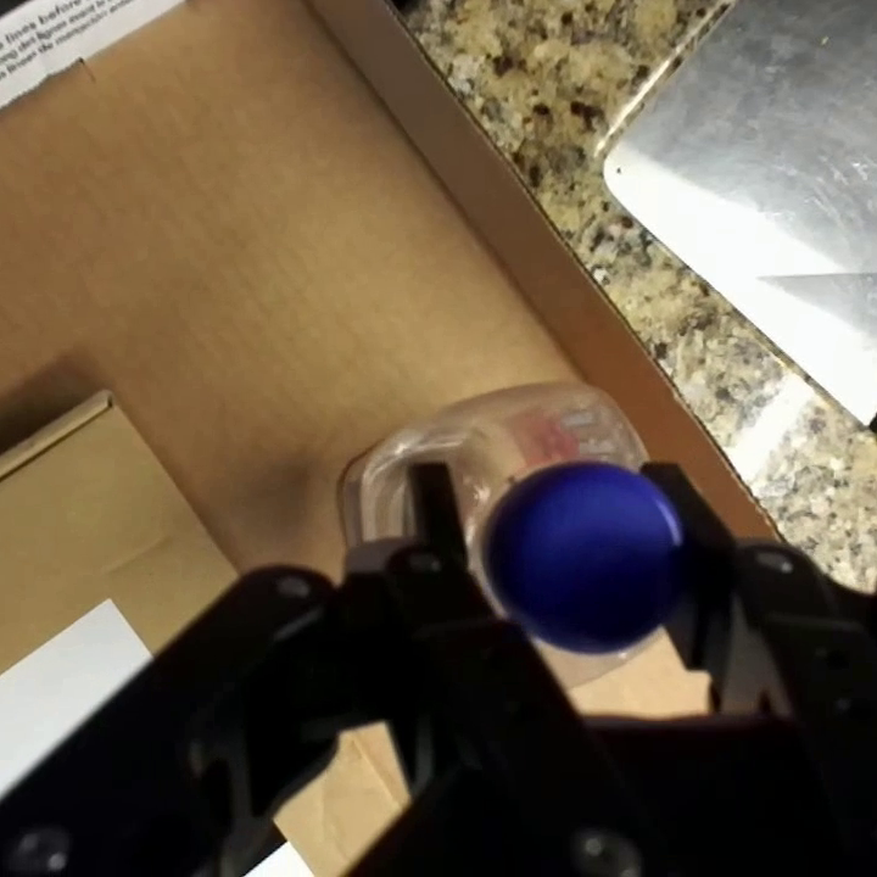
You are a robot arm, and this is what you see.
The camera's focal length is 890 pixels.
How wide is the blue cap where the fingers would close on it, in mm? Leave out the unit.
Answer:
32
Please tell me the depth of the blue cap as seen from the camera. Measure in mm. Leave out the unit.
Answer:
145
